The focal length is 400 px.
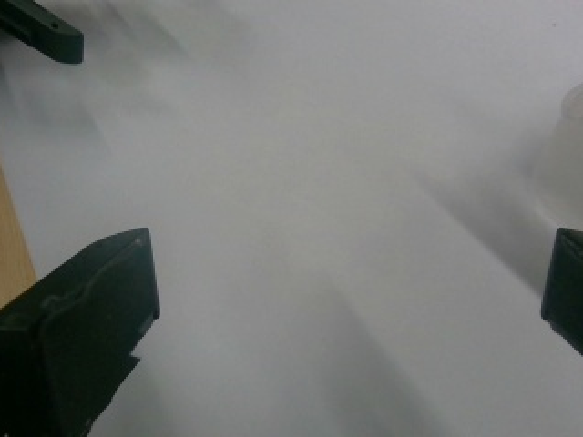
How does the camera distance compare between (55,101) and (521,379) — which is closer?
(521,379)

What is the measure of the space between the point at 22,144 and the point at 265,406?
199 millimetres

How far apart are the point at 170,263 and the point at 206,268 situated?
0.057 feet

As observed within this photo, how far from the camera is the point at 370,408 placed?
14.5 centimetres

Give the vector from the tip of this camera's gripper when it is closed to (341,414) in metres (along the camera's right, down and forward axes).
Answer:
(0.003, 0.066, 0.033)

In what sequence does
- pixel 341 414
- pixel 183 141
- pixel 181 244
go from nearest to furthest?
pixel 341 414
pixel 181 244
pixel 183 141

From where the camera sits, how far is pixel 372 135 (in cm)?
22.5

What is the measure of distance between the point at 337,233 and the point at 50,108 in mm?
194

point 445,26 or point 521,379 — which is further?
point 445,26

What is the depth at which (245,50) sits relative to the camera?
0.277 meters

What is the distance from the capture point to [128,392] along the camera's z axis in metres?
0.154

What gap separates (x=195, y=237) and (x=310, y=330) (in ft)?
0.232

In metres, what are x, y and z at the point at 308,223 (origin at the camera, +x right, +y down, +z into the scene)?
(0.009, 0.002, 0.193)

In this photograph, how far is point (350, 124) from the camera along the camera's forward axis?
0.231 m

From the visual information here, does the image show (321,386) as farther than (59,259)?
No

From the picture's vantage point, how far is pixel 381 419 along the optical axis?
142 mm

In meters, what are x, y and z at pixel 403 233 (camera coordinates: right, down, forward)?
(0.054, 0.007, 0.187)

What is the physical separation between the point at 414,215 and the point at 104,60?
0.230 meters

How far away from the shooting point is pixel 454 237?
0.184 m

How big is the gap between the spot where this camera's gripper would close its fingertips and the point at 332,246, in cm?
7.3

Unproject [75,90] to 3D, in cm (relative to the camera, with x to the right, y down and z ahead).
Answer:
(-13.6, -8.2, 25.8)

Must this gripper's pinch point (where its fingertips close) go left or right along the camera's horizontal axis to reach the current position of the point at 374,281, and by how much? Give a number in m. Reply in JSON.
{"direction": "right", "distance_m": 0.021}

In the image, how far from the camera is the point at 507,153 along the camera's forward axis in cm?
21.3

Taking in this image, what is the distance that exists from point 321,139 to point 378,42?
0.106 metres

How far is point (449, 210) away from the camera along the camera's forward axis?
0.193 metres

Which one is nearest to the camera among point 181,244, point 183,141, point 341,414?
point 341,414

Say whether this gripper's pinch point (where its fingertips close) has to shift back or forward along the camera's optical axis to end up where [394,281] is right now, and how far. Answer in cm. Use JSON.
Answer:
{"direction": "forward", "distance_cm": 6.1}
